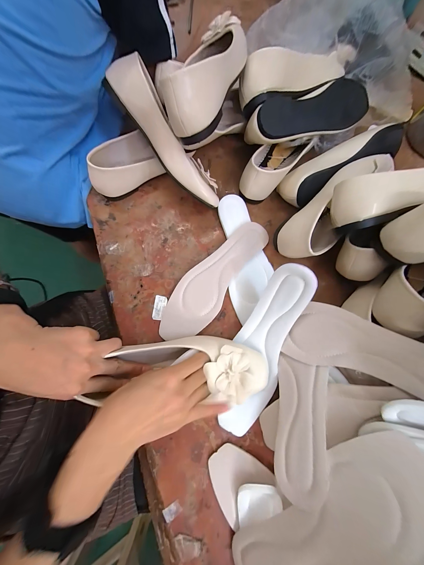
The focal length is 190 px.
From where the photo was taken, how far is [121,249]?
349 millimetres

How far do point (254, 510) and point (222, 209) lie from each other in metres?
0.43

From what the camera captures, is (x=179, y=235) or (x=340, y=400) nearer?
(x=340, y=400)

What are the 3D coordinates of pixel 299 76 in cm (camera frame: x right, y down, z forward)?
(14.7, -34.5, 32.5)

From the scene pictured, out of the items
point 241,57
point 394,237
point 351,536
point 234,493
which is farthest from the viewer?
point 241,57

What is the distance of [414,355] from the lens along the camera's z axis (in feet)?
0.69

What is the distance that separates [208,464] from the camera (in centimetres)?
26.7

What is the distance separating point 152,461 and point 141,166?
1.497 ft

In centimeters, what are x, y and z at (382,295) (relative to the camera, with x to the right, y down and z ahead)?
(22.4, 1.7, 25.5)

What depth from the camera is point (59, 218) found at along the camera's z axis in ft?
1.32

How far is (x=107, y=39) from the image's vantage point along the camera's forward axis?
0.28 metres

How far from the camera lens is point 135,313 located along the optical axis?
1.045 ft

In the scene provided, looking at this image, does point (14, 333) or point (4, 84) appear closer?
point (14, 333)

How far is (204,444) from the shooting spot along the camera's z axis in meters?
0.28

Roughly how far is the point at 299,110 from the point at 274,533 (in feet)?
1.94

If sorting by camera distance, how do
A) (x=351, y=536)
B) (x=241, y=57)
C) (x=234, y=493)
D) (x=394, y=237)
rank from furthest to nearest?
1. (x=241, y=57)
2. (x=234, y=493)
3. (x=394, y=237)
4. (x=351, y=536)

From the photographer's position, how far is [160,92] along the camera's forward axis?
1.152 feet

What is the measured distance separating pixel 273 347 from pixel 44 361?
26.8cm

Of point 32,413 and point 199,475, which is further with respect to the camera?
point 199,475

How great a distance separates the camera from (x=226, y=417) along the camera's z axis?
0.28m

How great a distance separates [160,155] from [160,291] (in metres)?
0.21

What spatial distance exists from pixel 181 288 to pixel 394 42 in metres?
0.62

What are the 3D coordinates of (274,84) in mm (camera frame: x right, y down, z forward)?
(99, -314, 308)
